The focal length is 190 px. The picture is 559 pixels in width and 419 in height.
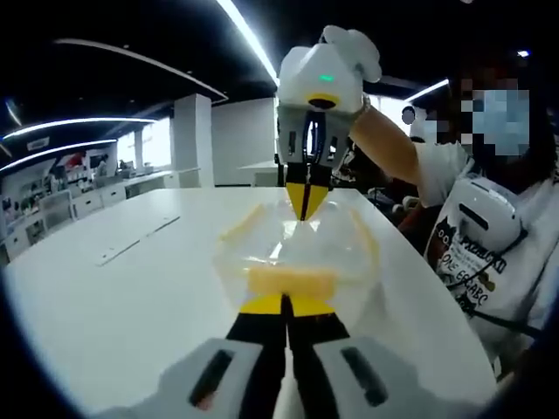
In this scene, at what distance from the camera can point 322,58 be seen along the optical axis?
101mm

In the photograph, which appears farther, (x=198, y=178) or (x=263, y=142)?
(x=263, y=142)

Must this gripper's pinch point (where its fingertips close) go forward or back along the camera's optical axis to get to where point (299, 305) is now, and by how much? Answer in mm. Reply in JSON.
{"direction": "back", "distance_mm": 31}

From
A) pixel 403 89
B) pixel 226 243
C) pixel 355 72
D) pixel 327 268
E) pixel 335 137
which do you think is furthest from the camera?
pixel 403 89

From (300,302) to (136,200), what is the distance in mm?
1054

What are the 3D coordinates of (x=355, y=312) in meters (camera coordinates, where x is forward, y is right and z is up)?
(0.162, 0.075, -0.109)

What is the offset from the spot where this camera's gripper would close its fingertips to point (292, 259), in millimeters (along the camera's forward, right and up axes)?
(141, 14, -25)

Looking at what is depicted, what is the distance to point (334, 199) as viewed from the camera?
633 millimetres

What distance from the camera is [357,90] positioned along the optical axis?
115 millimetres

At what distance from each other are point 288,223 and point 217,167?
507.4cm

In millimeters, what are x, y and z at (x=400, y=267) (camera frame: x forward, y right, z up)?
(226, 173, -88)

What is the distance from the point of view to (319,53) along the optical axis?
0.100 meters

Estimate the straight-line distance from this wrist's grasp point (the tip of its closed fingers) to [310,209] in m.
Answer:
0.100

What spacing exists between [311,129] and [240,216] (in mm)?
344

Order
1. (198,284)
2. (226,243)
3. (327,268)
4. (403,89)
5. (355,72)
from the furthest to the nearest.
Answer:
(403,89)
(226,243)
(327,268)
(198,284)
(355,72)

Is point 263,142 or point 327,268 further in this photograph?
point 263,142

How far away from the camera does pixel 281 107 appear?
16.9 cm

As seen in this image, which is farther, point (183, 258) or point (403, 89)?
point (403, 89)

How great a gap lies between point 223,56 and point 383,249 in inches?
145.86

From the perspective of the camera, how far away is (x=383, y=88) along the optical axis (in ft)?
11.974

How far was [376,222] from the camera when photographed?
16.13 inches

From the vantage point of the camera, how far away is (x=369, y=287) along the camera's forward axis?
198mm

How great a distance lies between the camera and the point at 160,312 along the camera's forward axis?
150 millimetres

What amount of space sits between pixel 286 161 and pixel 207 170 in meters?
4.644

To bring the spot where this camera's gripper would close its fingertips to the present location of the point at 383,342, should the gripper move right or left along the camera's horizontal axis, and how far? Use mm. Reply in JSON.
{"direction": "right", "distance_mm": 92}

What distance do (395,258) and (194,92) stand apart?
502.7cm

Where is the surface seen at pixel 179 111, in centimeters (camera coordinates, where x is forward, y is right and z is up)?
(362.3, -265.6, 246.0)
